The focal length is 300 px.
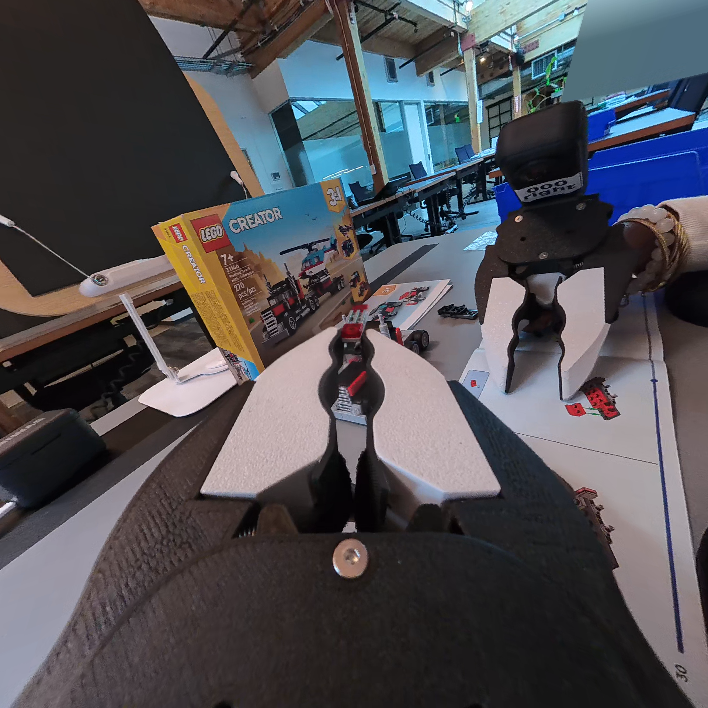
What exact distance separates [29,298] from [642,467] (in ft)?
1.542

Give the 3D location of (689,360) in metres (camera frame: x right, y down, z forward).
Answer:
(0.230, 0.005, 0.204)

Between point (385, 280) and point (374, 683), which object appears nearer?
point (374, 683)

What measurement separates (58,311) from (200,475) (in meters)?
0.337

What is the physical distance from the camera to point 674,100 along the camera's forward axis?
1.630m

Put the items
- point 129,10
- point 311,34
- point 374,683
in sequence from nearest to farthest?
1. point 374,683
2. point 129,10
3. point 311,34

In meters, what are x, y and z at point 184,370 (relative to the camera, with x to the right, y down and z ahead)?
(-0.264, 0.026, 0.463)

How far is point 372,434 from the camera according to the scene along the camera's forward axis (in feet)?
0.252

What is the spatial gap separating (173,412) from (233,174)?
332 mm

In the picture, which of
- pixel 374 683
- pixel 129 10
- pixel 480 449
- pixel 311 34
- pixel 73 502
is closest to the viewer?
pixel 374 683

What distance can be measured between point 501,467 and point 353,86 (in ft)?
17.625

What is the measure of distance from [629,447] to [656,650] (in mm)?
94

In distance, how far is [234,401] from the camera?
8.7 centimetres

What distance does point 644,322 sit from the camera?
0.251 meters

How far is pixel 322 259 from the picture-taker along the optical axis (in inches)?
16.32

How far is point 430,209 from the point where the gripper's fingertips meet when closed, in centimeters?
460.2

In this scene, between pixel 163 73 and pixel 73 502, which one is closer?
pixel 73 502

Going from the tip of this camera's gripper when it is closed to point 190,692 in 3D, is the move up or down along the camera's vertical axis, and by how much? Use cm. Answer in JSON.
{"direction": "down", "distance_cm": 5.2}

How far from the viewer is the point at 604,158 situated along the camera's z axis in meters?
0.534

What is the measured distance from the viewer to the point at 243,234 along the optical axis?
317 millimetres

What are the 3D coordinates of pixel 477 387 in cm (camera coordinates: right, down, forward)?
(10.0, 2.7, 24.1)

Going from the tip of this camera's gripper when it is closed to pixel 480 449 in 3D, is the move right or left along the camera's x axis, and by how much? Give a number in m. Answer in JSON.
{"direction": "right", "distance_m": 0.032}

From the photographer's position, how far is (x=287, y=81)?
461.3cm

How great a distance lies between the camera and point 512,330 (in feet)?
0.733

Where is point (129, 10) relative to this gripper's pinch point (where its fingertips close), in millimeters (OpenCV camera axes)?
(-275, -413, 221)

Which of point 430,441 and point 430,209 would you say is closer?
point 430,441

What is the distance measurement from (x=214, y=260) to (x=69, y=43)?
0.957 feet
